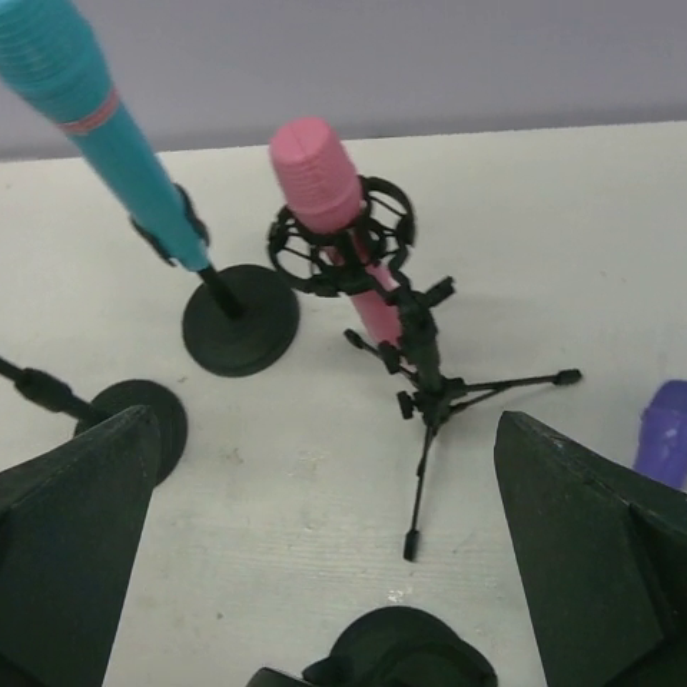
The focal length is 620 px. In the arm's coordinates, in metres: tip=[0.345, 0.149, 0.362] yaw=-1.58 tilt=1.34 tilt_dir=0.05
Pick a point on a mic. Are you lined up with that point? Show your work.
Mic: pixel (314, 168)
Where the gripper would land if lowered straight down: (444, 575)
Gap right in the picture ≈ -0.037 m
Gap up in the picture ≈ 0.184 m
Picture right, in the arm's axes = (cos(yaw), sin(yaw)) = (cos(-1.58), sin(-1.58)) = (-0.009, -1.000)
Picture up, in the arm's axes = (-sin(yaw), cos(yaw)) = (1.000, -0.009)
Move = gap right × picture right + gap up × picture up = -0.037 × (-0.009, -1.000) + 0.184 × (1.000, -0.009) = (0.184, 0.035) m
Target = tip + move = (0.345, 0.149) + (0.184, 0.035) = (0.529, 0.184) m
Distance to move = √(0.184² + 0.035²) = 0.187 m
Lined up (within 0.02 m)? 0.187 ≥ 0.02, so no
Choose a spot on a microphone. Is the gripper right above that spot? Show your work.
Microphone: pixel (32, 35)
Where the gripper would land if lowered straight down: (444, 575)
Gap right in the picture ≈ -0.119 m
Gap up in the picture ≈ 0.164 m
Picture right, in the arm's axes = (cos(yaw), sin(yaw)) = (cos(-1.58), sin(-1.58)) = (-0.009, -1.000)
Picture up, in the arm's axes = (-sin(yaw), cos(yaw)) = (1.000, -0.009)
Move = gap right × picture right + gap up × picture up = -0.119 × (-0.009, -1.000) + 0.164 × (1.000, -0.009) = (0.165, 0.118) m
Target = tip + move = (0.345, 0.149) + (0.165, 0.118) = (0.510, 0.267) m
Distance to move = √(0.165² + 0.118²) = 0.203 m
Lined up (within 0.02 m)? 0.203 ≥ 0.02, so no
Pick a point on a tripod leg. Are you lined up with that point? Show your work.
Tripod leg: pixel (432, 430)
Where the gripper would land if lowered straight down: (444, 575)
Gap right in the picture ≈ 0.002 m
Gap up in the picture ≈ 0.100 m
Picture right, in the arm's axes = (cos(yaw), sin(yaw)) = (cos(-1.58), sin(-1.58)) = (-0.009, -1.000)
Picture up, in the arm's axes = (-sin(yaw), cos(yaw)) = (1.000, -0.009)
Move = gap right × picture right + gap up × picture up = 0.002 × (-0.009, -1.000) + 0.100 × (1.000, -0.009) = (0.100, -0.003) m
Target = tip + move = (0.345, 0.149) + (0.100, -0.003) = (0.445, 0.146) m
Distance to move = √(0.100² + (-0.003)²) = 0.100 m
Lined up (within 0.02 m)? 0.100 ≥ 0.02, so no
